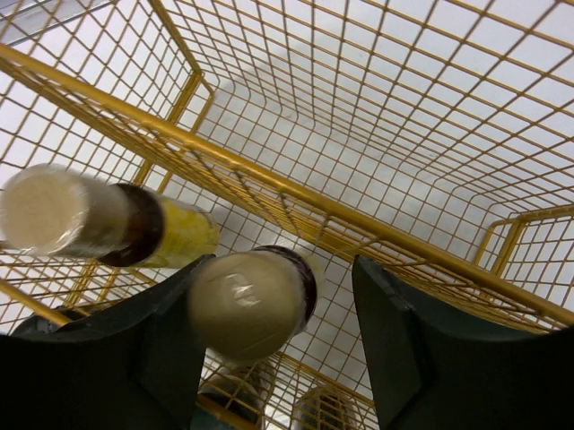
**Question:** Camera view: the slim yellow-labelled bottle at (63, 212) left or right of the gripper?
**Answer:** left

